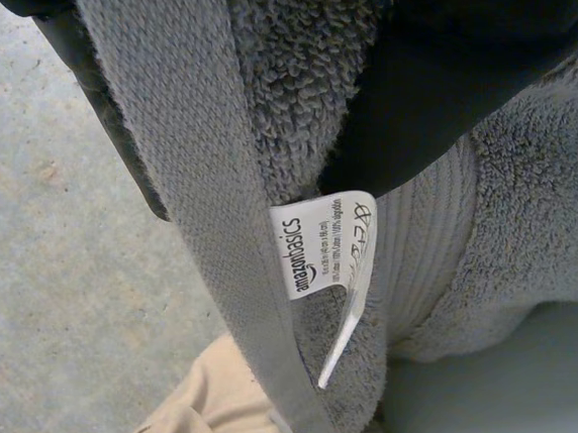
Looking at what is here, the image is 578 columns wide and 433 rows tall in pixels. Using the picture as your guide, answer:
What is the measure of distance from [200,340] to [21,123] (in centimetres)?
40.8

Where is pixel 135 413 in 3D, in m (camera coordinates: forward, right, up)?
(0.571, -0.223, -0.288)

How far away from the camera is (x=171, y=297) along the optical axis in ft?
1.945

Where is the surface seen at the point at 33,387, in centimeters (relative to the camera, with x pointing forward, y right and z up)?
(53.7, -35.3, -23.7)

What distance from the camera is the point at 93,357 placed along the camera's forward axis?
1.836 ft

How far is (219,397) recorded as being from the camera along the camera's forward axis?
382mm

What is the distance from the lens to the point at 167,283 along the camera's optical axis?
0.592 m

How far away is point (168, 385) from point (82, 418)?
12.3cm

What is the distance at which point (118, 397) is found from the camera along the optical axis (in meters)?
0.566

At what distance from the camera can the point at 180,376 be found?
590 mm

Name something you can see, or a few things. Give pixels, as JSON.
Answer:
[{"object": "small white label", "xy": [323, 234]}]

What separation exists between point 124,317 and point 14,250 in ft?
0.580

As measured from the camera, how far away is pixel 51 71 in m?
0.563

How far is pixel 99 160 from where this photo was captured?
1.886 feet

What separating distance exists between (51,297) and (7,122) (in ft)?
0.835
